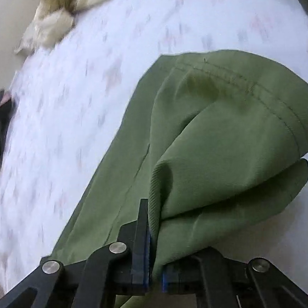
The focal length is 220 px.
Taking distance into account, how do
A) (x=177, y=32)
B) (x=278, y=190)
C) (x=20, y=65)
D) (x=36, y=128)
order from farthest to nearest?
(x=20, y=65) → (x=36, y=128) → (x=177, y=32) → (x=278, y=190)

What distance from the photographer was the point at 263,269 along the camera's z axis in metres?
0.061

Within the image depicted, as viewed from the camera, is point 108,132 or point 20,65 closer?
point 108,132

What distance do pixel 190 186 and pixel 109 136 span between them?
0.764 ft

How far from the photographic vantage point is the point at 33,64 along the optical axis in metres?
0.858

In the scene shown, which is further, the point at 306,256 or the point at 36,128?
the point at 36,128

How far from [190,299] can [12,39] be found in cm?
159.7

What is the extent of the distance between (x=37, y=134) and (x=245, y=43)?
0.503 metres

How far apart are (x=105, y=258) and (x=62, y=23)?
794mm

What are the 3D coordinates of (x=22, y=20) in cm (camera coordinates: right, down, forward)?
(-86.7, -87.4, 103.7)

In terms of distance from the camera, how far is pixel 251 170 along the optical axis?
7.2cm

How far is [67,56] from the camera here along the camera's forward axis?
1.738 feet

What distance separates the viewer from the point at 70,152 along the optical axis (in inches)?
14.14

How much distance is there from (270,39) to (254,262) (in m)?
0.209

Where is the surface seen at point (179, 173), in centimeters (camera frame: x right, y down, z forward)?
(1.0, 0.8, 8.4)

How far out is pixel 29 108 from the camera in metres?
0.641

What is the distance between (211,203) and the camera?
80mm

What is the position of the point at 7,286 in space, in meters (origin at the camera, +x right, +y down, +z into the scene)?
(-0.428, 0.388, 0.438)

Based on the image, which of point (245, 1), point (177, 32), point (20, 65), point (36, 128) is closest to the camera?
point (245, 1)

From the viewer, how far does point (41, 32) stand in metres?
0.662

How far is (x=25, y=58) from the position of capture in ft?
3.848

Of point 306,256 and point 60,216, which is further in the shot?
point 60,216

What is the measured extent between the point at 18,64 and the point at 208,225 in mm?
1598
